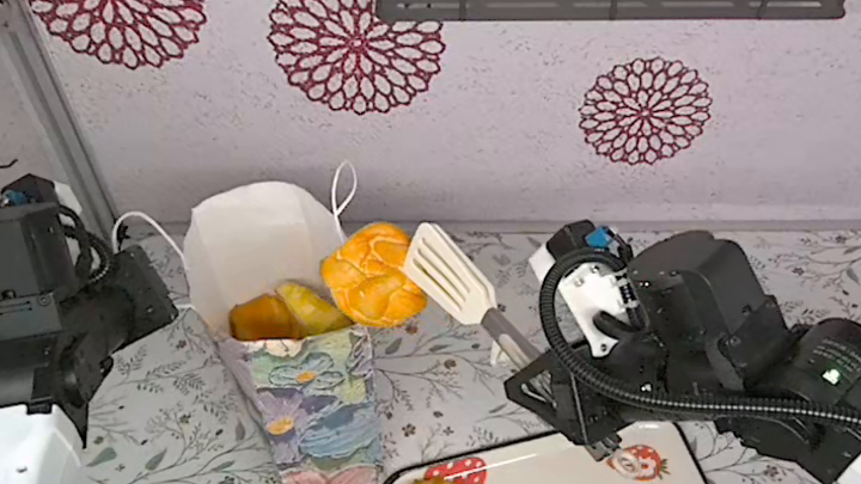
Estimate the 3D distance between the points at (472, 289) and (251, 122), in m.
0.584
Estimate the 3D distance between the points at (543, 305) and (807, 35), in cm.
70.5
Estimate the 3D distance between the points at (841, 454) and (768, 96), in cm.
76.6
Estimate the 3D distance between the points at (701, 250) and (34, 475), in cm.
39.2
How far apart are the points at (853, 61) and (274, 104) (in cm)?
72.0
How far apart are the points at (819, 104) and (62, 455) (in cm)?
97.5
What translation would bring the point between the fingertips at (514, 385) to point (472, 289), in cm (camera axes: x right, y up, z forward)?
-3.3, 7.5, -0.3
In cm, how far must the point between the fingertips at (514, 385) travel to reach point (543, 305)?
16.2
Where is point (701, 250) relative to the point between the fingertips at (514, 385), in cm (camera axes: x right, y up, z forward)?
10.2, 9.2, -18.7
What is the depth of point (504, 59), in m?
1.088
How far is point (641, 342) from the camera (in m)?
0.604
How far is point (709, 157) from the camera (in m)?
1.209
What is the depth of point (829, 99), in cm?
113.3
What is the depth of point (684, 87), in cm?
112.1
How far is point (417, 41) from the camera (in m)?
1.065
